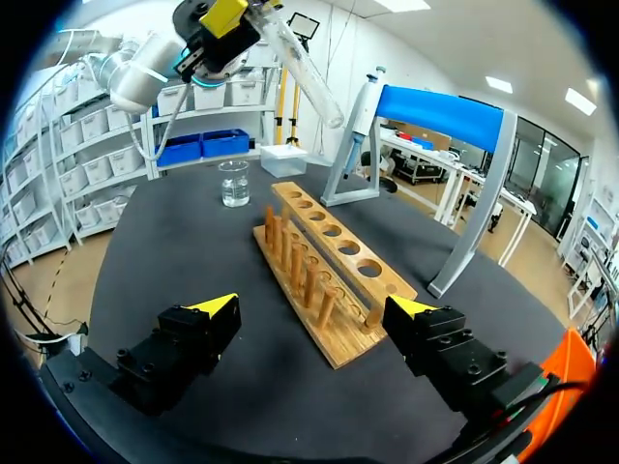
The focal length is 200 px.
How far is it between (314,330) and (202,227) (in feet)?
0.886

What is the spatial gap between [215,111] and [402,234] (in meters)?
1.656

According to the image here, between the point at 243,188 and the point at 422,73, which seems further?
the point at 422,73

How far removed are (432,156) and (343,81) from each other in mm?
1684

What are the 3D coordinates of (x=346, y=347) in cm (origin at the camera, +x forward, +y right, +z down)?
(16.8, 3.1, 11.7)

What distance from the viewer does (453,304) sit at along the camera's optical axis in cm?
22.5

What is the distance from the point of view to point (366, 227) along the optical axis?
0.378 metres

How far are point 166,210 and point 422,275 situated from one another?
0.514 m

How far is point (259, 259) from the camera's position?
283mm

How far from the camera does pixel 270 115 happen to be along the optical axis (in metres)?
2.010

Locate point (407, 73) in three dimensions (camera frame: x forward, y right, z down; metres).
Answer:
(2.664, 1.713, -2.764)

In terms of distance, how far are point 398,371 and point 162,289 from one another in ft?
0.979

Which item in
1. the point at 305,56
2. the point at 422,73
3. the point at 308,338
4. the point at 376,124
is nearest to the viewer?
the point at 305,56

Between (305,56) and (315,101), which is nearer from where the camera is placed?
(305,56)

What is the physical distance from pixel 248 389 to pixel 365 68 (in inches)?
132.98

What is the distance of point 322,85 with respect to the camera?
134 mm

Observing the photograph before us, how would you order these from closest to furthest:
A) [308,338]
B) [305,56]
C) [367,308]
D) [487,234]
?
[305,56]
[308,338]
[367,308]
[487,234]

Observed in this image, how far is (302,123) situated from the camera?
2.331 meters

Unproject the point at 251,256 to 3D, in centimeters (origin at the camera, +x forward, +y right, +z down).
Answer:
(28.5, -9.0, 4.5)

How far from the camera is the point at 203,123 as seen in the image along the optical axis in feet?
5.781

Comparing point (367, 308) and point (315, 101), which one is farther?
point (367, 308)

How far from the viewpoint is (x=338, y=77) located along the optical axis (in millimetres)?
2212

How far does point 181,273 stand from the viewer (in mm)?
237
